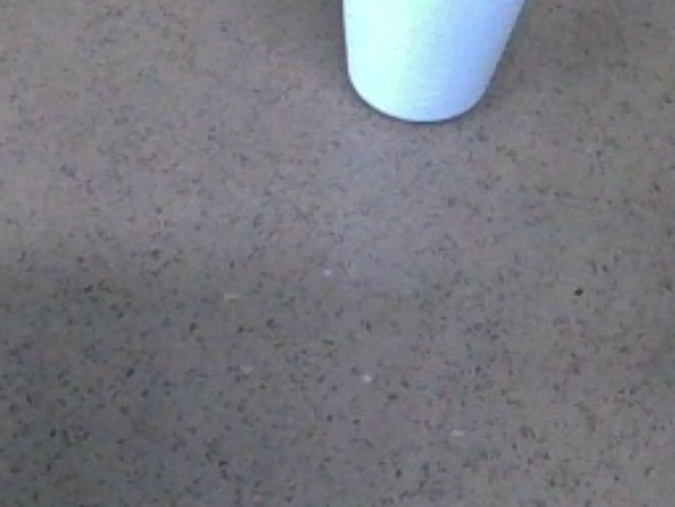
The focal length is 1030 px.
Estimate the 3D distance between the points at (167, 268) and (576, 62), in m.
0.205
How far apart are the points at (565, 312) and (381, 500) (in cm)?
10.0
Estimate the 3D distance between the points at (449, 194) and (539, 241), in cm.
3.8
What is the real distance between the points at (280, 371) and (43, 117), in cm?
14.8
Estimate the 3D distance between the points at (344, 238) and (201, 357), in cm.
7.3
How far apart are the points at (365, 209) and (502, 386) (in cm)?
8.4
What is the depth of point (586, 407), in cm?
33.9
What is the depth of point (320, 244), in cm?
37.7
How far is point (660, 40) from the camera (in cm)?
45.7
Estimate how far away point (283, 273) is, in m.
0.369
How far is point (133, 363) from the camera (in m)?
0.346
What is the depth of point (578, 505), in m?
0.318
